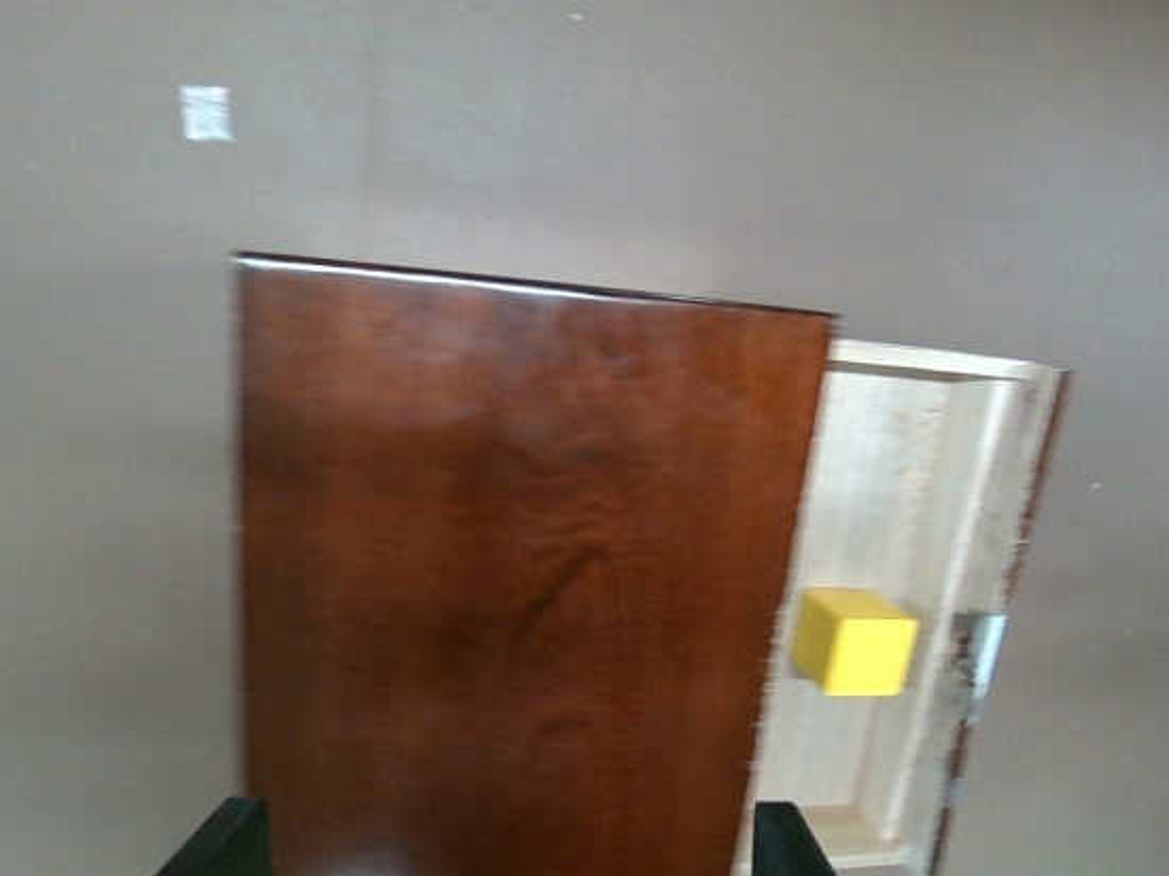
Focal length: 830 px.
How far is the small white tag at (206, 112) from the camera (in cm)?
45.4
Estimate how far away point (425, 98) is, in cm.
49.9
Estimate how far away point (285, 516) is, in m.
0.348
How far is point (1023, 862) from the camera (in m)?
0.770
